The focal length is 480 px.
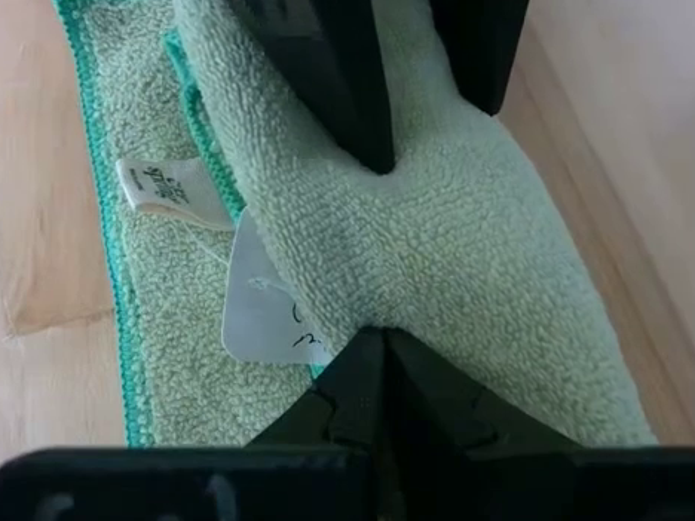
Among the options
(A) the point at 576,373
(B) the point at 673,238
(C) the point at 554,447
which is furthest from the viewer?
(B) the point at 673,238

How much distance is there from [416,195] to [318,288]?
0.029 meters

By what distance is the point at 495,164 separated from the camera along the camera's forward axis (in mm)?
108

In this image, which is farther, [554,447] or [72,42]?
[72,42]

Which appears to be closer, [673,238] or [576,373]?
[576,373]

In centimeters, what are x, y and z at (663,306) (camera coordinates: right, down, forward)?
(7.4, 1.1, 11.2)

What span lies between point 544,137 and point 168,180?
0.305 feet

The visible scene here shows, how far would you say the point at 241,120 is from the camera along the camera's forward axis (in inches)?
4.10

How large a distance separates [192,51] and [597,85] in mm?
101

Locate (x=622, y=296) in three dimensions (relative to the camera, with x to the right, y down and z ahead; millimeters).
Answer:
(65, 8, 113)

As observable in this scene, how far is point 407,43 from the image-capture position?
0.114 meters

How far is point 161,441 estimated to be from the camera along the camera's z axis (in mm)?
104

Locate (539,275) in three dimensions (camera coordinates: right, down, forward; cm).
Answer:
(3.9, 0.3, 9.9)

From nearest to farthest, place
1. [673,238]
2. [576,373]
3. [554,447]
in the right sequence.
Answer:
[554,447], [576,373], [673,238]

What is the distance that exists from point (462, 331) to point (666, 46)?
9.8 centimetres

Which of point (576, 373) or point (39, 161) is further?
point (39, 161)

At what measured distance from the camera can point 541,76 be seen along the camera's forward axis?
12.5 centimetres

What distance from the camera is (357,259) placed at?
99 millimetres

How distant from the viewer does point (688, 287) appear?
0.113 m

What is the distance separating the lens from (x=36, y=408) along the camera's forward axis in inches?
4.25

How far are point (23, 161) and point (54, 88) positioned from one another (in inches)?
0.83

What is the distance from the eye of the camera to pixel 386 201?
0.102 metres
